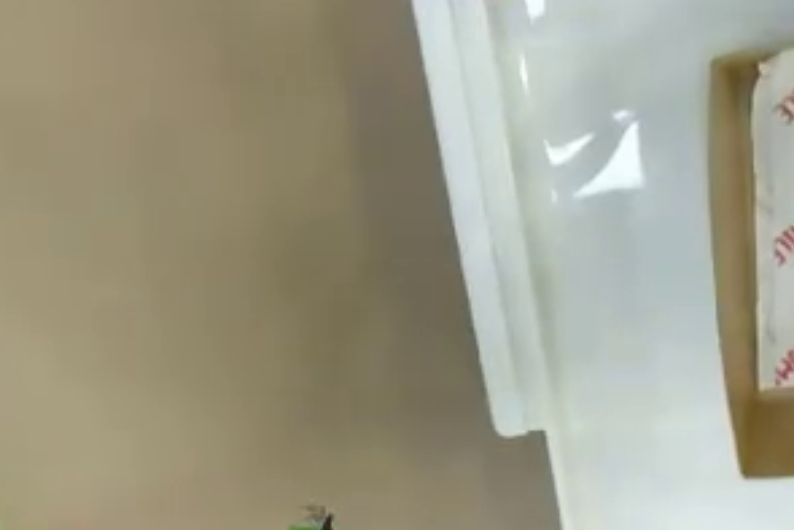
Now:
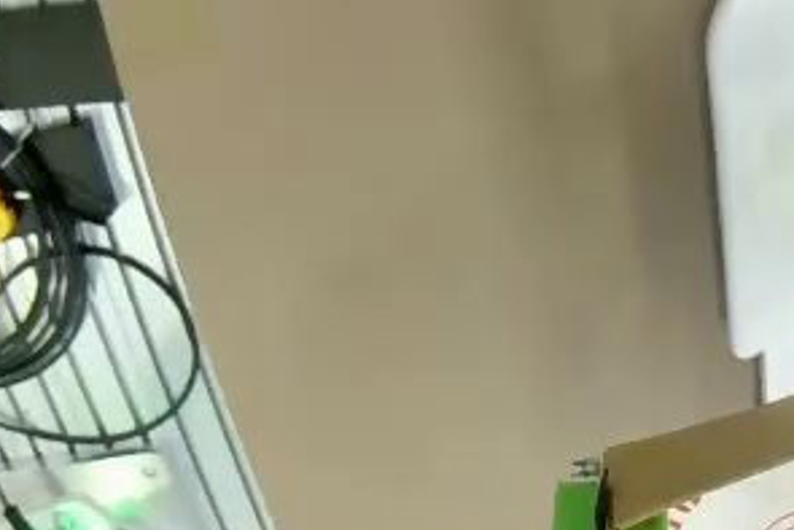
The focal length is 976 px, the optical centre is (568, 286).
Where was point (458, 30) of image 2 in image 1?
out of view
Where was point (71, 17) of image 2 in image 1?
out of view
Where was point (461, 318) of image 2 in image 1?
[168, 345]
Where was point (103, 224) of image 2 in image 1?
out of view
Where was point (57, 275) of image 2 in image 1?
out of view
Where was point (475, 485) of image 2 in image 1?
out of view
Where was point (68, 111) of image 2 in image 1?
out of view
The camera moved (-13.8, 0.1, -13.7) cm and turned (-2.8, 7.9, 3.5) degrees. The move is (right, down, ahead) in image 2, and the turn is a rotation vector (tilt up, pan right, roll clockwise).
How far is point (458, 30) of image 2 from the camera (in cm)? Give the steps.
Same point in image 1: out of view, so can't triangulate
Depth ≈ 38.6 cm
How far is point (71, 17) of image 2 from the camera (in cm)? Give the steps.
Same point in image 1: out of view, so can't triangulate
Depth ≈ 48.5 cm
